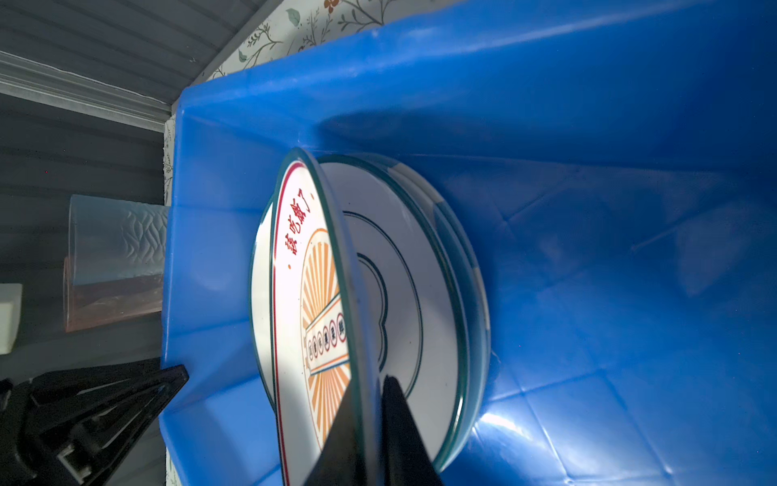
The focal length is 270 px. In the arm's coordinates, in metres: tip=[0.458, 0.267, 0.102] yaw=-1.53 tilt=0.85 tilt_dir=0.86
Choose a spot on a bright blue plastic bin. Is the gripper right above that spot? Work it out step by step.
Bright blue plastic bin: pixel (637, 262)
Spot straight below the gripper: (432, 356)
Gap right in the picture ≈ 0.075 m
Gap up in the picture ≈ 0.041 m
Picture right, in the arm's axes = (cos(yaw), sin(yaw)) = (cos(-1.53), sin(-1.53)) = (0.041, -0.999)
Picture up, in the arm's axes = (-sin(yaw), cos(yaw)) = (0.999, 0.041)
Move = gap right · picture right + gap up · picture up = 0.075 · (0.041, -0.999) + 0.041 · (0.999, 0.041) = (0.044, -0.073) m
Goal = tip + move = (0.458, 0.267) + (0.044, -0.073) = (0.502, 0.194) m
Length of the move = √(0.044² + (-0.073)²) = 0.085 m
Lined up (within 0.02 m)? 0.085 ≥ 0.02, so no
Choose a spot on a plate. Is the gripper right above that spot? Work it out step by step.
Plate: pixel (322, 341)
Spot straight below the gripper: (432, 356)
Gap right in the picture ≈ -0.074 m
Gap up in the picture ≈ -0.006 m (measured parallel to the ground, though from here the point appears above the landing spot)
Picture right, in the arm's axes = (cos(yaw), sin(yaw)) = (cos(-1.53), sin(-1.53)) = (0.041, -0.999)
Picture up, in the arm's axes = (-sin(yaw), cos(yaw)) = (0.999, 0.041)
Move = gap right · picture right + gap up · picture up = -0.074 · (0.041, -0.999) + (-0.006) · (0.999, 0.041) = (-0.009, 0.074) m
Goal = tip + move = (0.458, 0.267) + (-0.009, 0.074) = (0.449, 0.341) m
Length of the move = √((-0.009)² + 0.074²) = 0.075 m
Lined up (within 0.02 m)? 0.075 ≥ 0.02, so no
